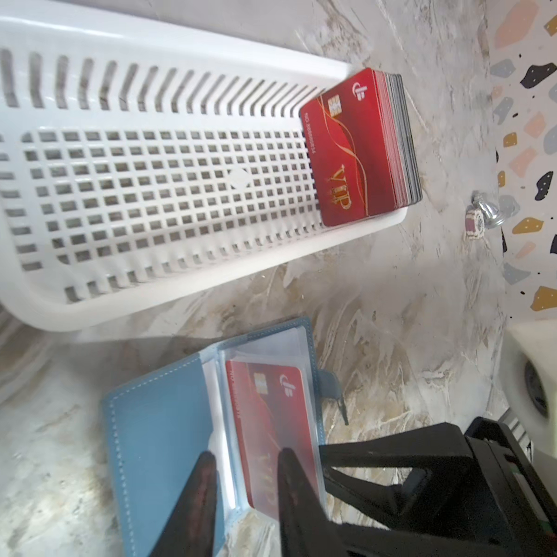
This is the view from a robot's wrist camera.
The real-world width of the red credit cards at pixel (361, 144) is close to 72 mm.
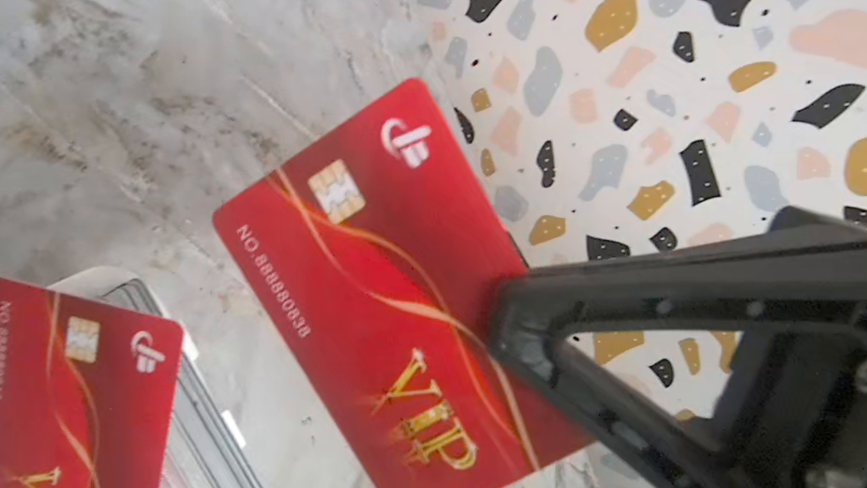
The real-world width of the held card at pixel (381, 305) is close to 54 mm.
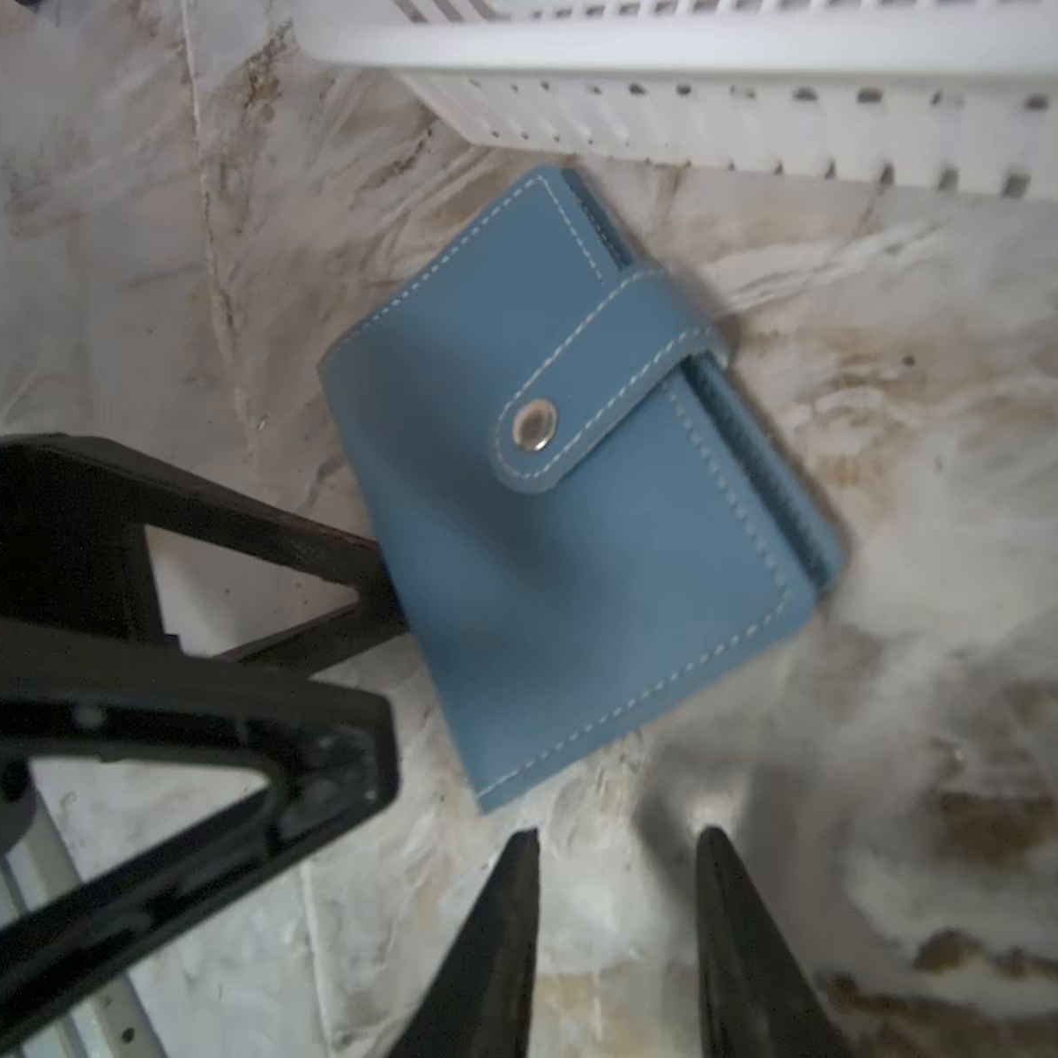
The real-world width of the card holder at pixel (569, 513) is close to 79 mm.
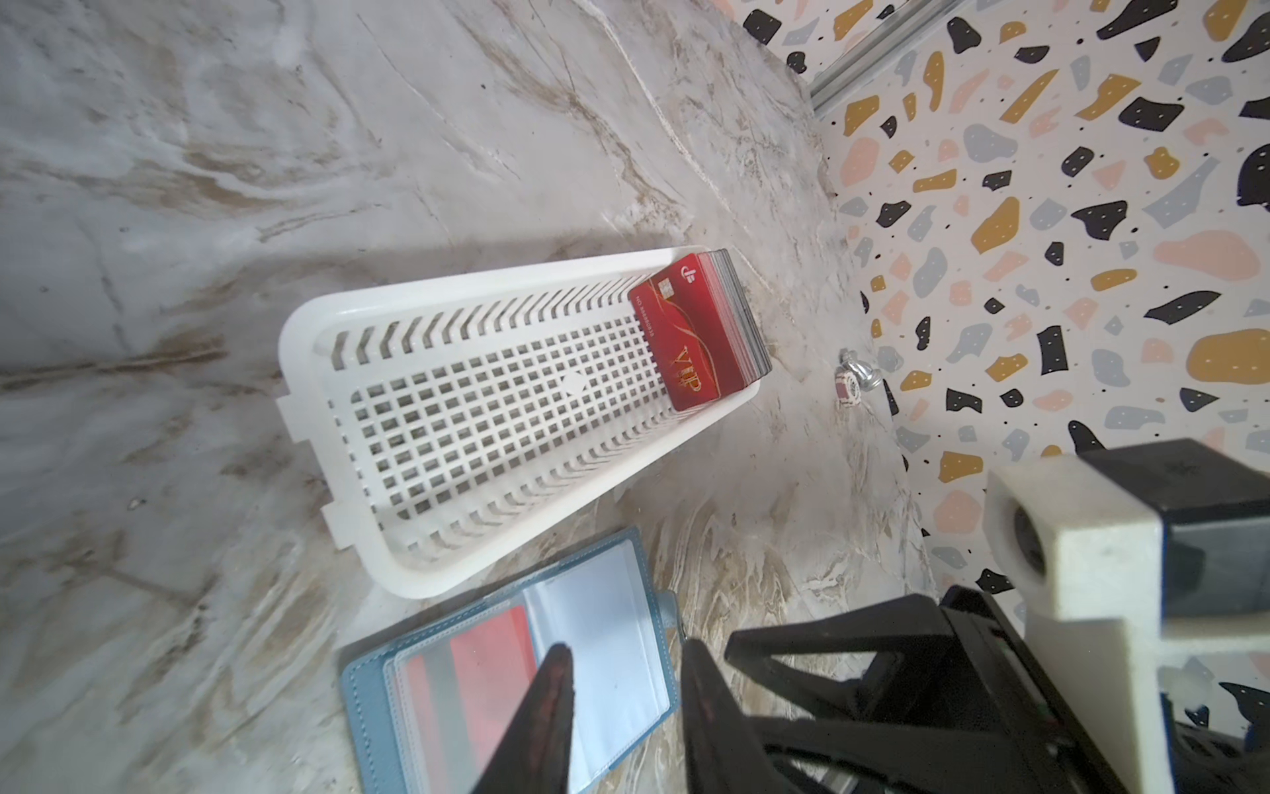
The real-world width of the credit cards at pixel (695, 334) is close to 72 mm.
